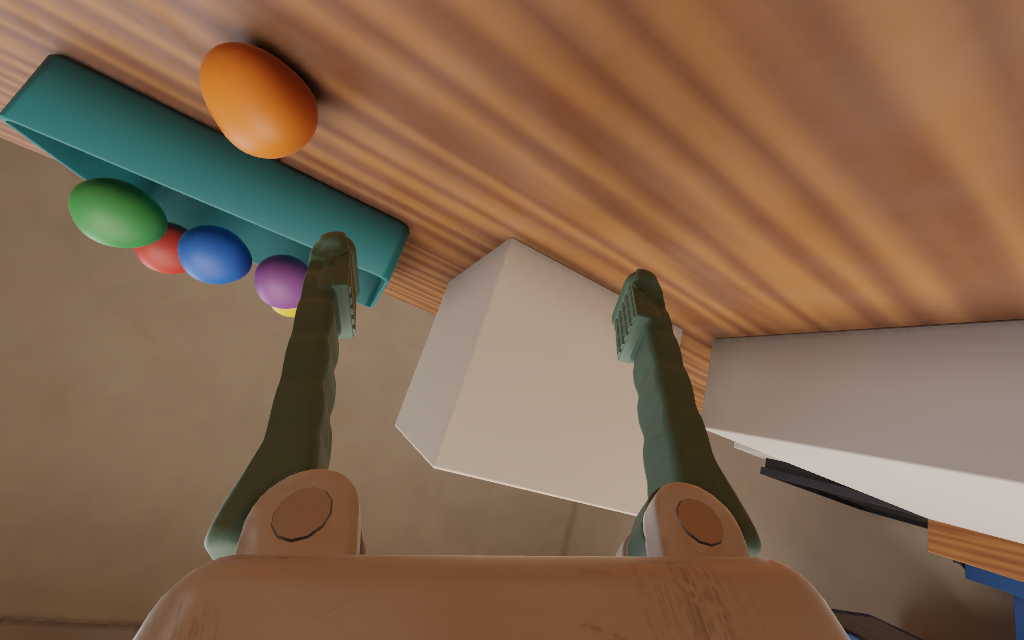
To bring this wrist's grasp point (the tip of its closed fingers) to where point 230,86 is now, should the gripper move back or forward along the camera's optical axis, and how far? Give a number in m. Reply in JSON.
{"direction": "back", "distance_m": 0.031}

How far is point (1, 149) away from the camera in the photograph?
6.910ft

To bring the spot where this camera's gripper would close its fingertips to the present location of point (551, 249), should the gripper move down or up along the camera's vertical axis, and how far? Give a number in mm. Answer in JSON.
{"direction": "up", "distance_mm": 31}

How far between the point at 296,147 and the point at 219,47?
4.1 centimetres

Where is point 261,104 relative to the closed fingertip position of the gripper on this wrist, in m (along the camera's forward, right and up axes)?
(-0.027, -0.095, 0.070)

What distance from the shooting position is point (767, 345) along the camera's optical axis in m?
0.28

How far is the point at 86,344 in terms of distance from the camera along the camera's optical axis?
217.4 centimetres

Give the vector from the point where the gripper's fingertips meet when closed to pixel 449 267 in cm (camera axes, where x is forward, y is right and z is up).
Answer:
(17.8, -5.3, 3.2)

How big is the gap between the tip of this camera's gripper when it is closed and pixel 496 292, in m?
0.07

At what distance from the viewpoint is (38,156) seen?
2170 mm

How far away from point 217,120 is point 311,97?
0.131 feet

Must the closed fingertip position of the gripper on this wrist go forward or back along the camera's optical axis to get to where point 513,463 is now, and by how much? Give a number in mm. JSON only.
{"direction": "forward", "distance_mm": 60}

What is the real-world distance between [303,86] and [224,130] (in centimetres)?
3.9

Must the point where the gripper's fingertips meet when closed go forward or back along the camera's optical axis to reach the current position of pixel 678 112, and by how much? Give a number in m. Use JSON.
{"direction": "back", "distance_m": 0.047}

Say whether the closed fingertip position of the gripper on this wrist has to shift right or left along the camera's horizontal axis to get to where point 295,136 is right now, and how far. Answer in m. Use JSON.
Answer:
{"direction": "left", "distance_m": 0.088}

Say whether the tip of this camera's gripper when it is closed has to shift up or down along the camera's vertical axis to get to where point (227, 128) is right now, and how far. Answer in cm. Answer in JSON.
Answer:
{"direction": "up", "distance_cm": 6.3}

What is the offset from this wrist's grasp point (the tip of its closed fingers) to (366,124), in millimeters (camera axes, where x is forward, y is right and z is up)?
(12, -67, 83)

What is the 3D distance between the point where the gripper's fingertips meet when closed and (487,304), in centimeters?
6.6

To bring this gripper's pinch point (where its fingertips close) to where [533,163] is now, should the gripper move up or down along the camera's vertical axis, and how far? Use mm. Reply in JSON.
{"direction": "up", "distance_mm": 58}

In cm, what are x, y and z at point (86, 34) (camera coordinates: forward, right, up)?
(18.7, -22.1, 14.8)
